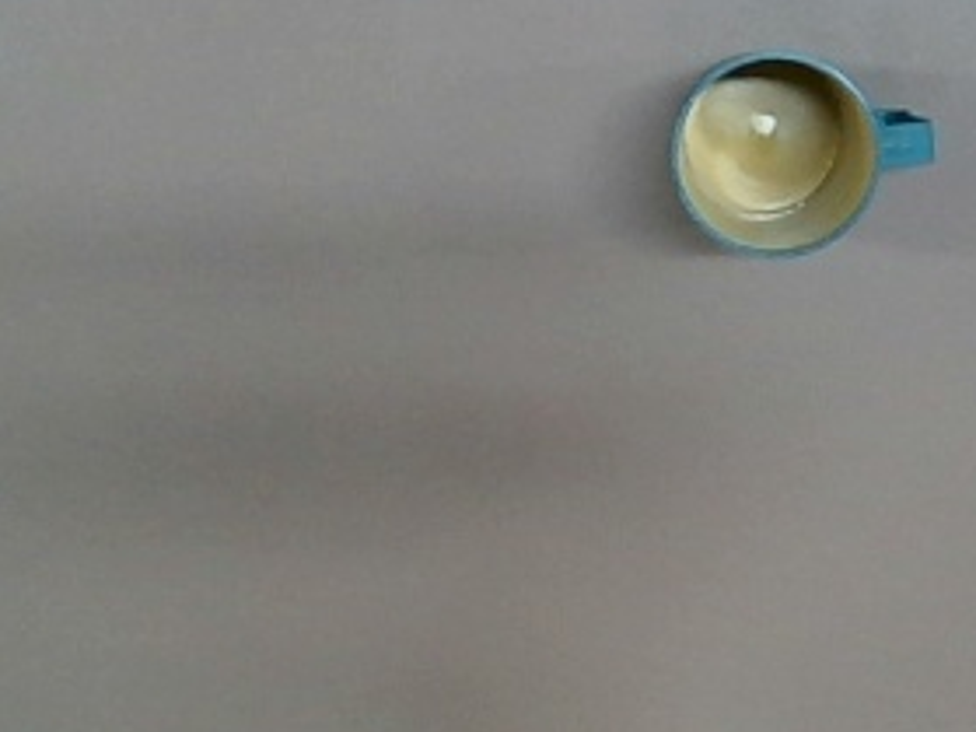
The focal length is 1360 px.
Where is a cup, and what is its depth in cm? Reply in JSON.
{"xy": [785, 148], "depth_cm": 61.8}
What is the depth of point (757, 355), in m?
0.64
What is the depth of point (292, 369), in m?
0.65
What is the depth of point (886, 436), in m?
0.65
